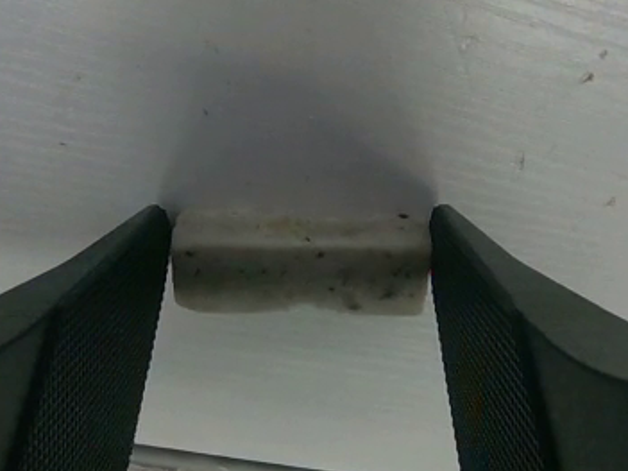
1. The speckled grey eraser at 303,262: how long? (Use 'skip' if it's out of view.)
Approximately 5.2 cm.
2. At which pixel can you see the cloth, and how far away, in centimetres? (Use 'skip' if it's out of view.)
skip
